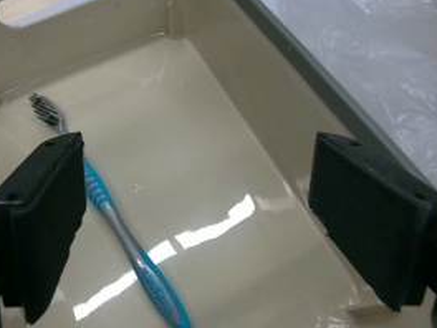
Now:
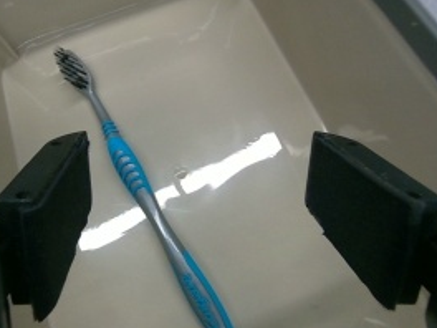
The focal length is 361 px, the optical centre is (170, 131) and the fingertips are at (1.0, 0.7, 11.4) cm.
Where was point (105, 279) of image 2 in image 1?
[77, 286]
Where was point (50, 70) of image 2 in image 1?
[26, 113]
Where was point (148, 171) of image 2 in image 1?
[110, 189]
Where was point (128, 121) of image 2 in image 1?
[93, 150]
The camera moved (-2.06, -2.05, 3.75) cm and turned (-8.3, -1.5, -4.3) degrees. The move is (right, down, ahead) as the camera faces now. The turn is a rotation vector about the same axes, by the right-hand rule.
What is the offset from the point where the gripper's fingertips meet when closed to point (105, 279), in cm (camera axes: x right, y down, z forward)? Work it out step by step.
Match in image 1: (77, 286)
Lens distortion: small
With the camera's turn undone = (77, 286) rotated by (8.3, 1.5, 4.3) degrees = (82, 220)
Shift in y = 220 − 279 = -59 px
Pixels from centre = 220 − 131 = 89 px
Depth = (focal length × move down − pixels from centre × move ahead) / shift = (361 × (-2.05) − 89 × 3.75) / (-59) = (-740.05 − 333.75) / (-59) = -1073.8 / (-59) = 18.2 cm
Right of the camera = (x − centre x) × depth / focal length = (105 − 170) × 18.2 / 361 = -3.3 cm
Down from the camera = (y − centre y) × depth / focal length = (279 − 131) × 18.2 / 361 = 7.5 cm
Offset = (right, down, depth) − fingertips = (-3.3, 7.5, 18.2) − (1.0, 0.7, 11.4) = (-4.3, 6.8, 6.8) cm
Between the fingers? no
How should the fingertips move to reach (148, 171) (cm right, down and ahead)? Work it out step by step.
Match in image 1: (110, 189)
Lens distortion: small
With the camera's turn undone = (110, 189) rotated by (8.3, 1.5, 4.3) degrees = (118, 132)
Shift in y = 132 − 171 = -39 px
Pixels from centre = 132 − 131 = 1 px
Depth = (focal length × move down − pixels from centre × move ahead) / shift = (361 × (-2.05) − 1 × 3.75) / (-39) = (-740.05 − 3.75) / (-39) = -743.8 / (-39) = 19.1 cm
Right of the camera = (x − centre x) × depth / focal length = (148 − 170) × 19.1 / 361 = -1.2 cm
Down from the camera = (y − centre y) × depth / focal length = (171 − 131) × 19.1 / 361 = 2.1 cm
Offset = (right, down, depth) − fingertips = (-1.2, 2.1, 19.1) − (1.0, 0.7, 11.4) = (-2.2, 1.4, 7.7) cm
Between the fingers? no
